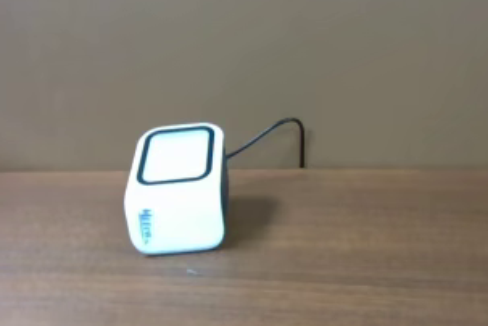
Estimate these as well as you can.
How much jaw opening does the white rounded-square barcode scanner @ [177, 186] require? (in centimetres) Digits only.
9.3
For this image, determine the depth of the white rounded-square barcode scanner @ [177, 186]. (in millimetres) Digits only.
483
